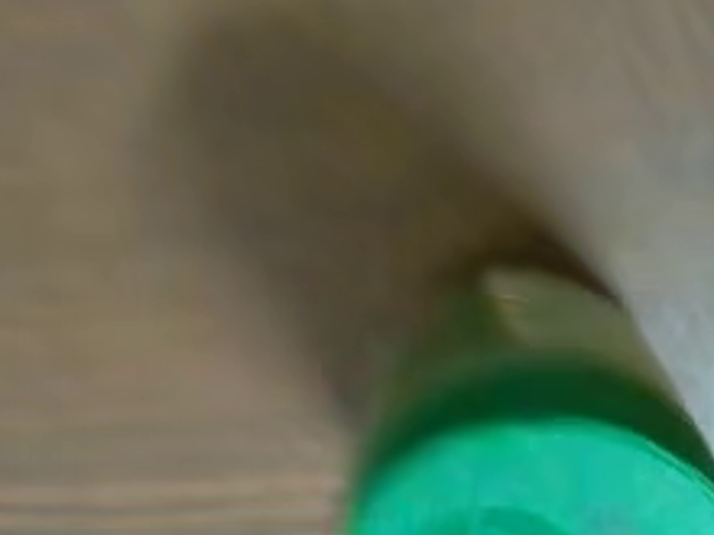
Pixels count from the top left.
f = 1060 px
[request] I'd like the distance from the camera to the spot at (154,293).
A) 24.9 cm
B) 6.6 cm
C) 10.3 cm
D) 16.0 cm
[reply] A) 24.9 cm
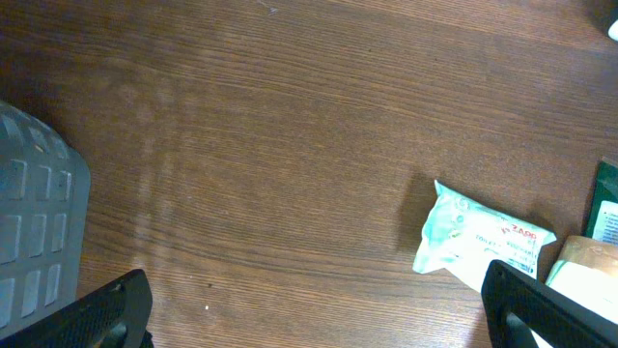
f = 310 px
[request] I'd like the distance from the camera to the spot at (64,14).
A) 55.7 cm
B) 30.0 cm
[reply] B) 30.0 cm
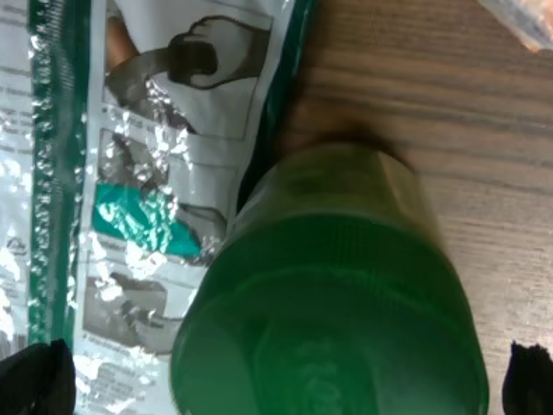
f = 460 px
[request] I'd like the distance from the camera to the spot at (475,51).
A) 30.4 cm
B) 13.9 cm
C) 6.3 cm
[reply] B) 13.9 cm
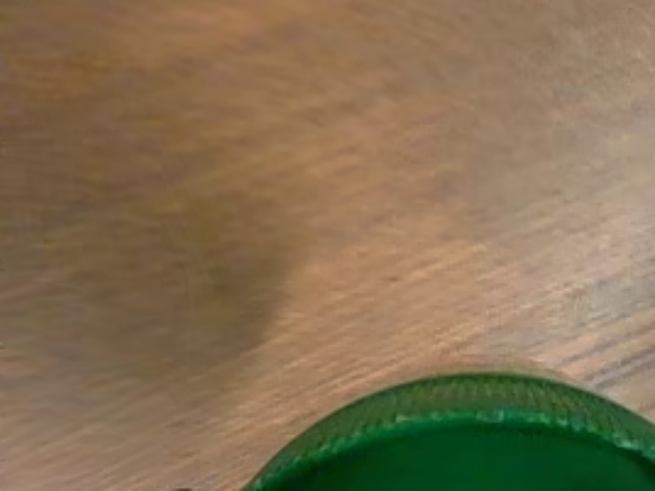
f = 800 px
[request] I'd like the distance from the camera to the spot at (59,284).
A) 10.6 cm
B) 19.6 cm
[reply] B) 19.6 cm
